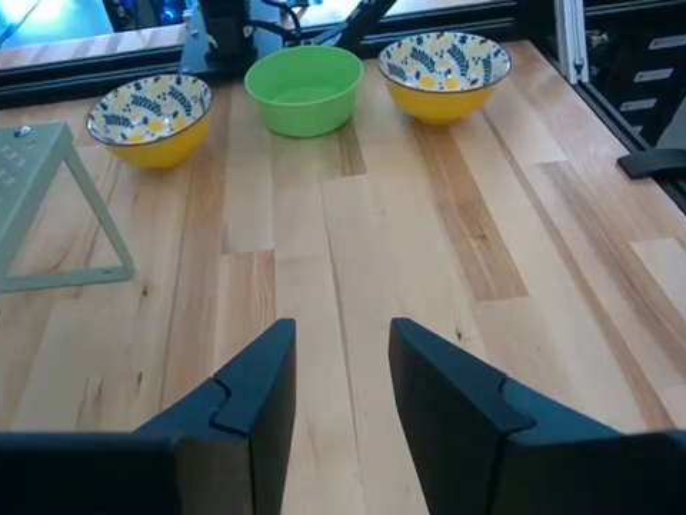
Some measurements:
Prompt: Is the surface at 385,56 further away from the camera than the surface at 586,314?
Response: Yes

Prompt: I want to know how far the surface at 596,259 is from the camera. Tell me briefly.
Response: Depth: 35.3 cm.

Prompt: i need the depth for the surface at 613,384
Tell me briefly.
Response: Looks like 29.0 cm.

